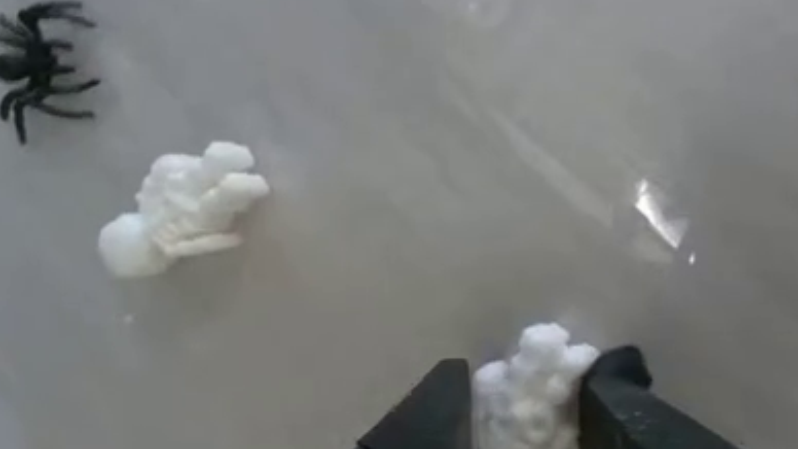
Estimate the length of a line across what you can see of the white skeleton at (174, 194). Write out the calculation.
Real span ≈ 1.7 cm
Edges: (162, 158), (196, 255)
Apparent span = √((196 − 162)² + (255 − 158)²) = 103 px
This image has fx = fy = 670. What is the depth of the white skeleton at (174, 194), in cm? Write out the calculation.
Depth = focal length × real span ÷ apparent span = 670 × 1.7 ÷ 103 = 11.1 cm
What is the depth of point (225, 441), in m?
0.12
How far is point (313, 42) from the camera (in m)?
0.10
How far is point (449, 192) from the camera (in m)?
0.10
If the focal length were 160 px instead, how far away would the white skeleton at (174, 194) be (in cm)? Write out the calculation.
Depth = focal length × real span ÷ apparent span = 160 × 1.7 ÷ 103 = 2.6 cm
